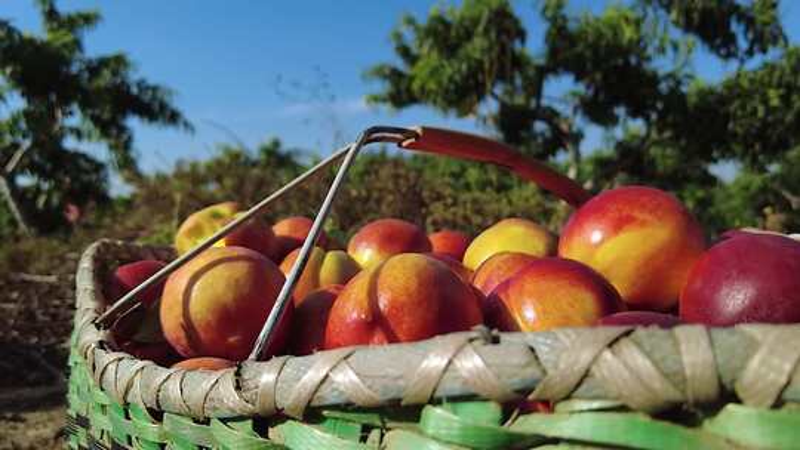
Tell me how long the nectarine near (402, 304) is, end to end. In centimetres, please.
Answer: 6.1 centimetres.
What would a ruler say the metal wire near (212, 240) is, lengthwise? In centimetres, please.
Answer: 14.0 centimetres.
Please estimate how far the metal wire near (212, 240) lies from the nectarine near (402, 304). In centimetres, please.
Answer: 9.1 centimetres.
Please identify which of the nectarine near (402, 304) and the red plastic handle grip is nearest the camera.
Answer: The nectarine.
